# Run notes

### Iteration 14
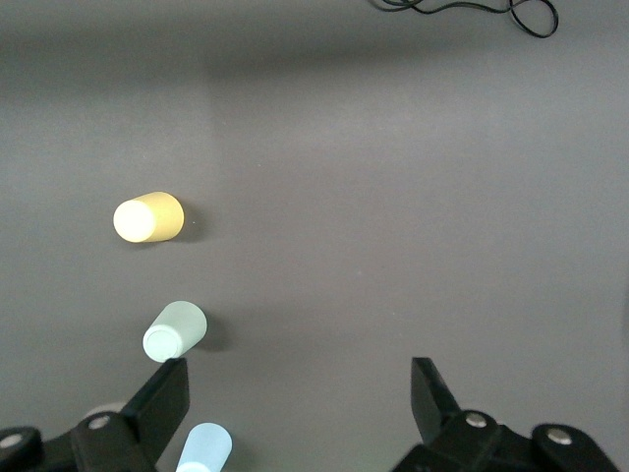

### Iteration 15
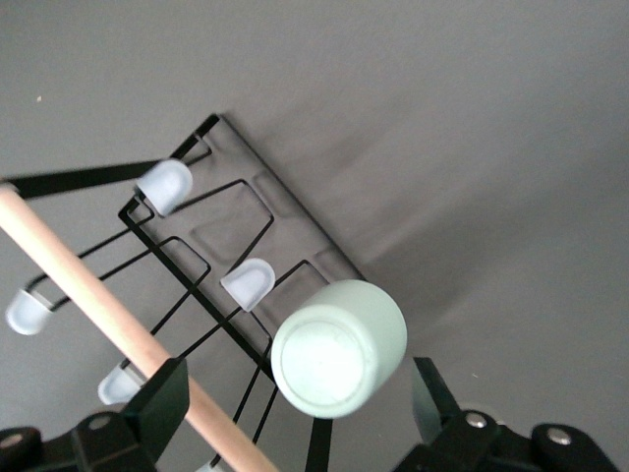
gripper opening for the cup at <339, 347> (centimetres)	5.7
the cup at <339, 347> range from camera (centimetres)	18.6
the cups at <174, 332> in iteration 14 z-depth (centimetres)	52.4
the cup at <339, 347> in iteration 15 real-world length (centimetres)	8.3
